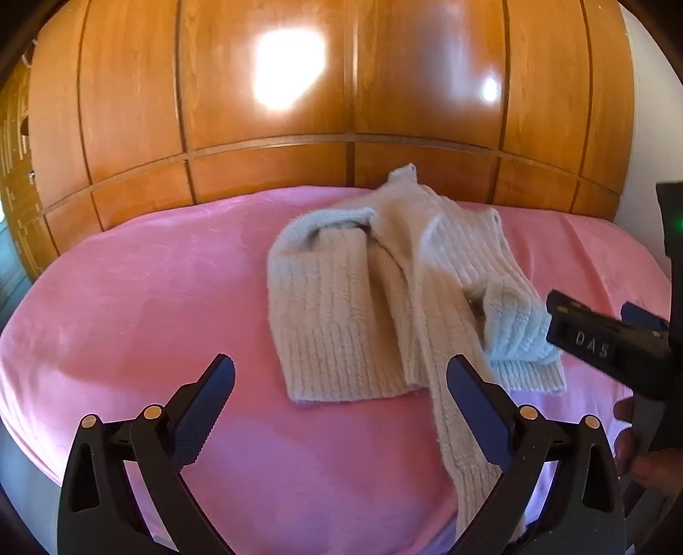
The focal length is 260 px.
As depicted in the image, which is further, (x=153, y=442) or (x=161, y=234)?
(x=161, y=234)

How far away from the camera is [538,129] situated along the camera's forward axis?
44.2 cm

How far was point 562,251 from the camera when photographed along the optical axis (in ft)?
1.348

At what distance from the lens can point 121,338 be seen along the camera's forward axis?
20.1 centimetres

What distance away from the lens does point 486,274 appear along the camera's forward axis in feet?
0.944

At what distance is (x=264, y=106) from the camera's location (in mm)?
470

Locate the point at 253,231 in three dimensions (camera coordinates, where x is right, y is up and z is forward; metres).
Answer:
(-0.141, 0.079, 0.399)

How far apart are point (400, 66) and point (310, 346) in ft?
1.876

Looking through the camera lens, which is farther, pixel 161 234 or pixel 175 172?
pixel 175 172

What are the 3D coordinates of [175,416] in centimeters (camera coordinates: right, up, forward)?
(-4.9, -4.0, 5.8)

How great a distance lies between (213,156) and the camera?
1.748ft

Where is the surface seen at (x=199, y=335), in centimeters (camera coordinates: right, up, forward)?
(-13.6, -5.2, 22.3)

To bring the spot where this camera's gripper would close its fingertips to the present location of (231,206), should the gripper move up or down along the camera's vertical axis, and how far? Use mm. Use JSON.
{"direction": "up", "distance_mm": 187}

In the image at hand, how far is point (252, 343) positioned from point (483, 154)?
620 mm

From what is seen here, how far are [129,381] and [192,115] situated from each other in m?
0.601

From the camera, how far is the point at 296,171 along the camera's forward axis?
559 mm

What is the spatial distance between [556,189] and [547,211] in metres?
0.074

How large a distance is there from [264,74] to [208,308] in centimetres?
51.0

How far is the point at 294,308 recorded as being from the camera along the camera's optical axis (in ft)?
0.828

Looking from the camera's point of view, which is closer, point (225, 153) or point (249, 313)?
point (249, 313)

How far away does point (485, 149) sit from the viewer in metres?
0.501

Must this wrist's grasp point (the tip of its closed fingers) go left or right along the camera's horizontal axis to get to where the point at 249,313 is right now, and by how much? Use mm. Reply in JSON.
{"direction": "left", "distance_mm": 94}

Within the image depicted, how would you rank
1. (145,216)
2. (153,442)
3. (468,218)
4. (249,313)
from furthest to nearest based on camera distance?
(145,216) → (468,218) → (249,313) → (153,442)

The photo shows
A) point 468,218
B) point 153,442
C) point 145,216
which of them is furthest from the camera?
point 145,216

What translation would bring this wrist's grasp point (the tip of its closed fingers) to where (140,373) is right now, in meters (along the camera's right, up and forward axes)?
(-0.182, -0.049, 0.044)

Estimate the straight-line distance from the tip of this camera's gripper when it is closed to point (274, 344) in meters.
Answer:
0.115

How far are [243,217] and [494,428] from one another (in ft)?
1.544
